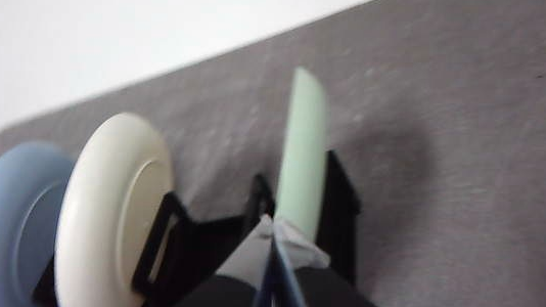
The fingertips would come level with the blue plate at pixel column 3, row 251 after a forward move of twenty-two centimetres.
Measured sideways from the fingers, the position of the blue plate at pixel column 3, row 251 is twenty-three centimetres left.
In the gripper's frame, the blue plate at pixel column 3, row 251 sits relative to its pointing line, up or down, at sixteen centimetres down.
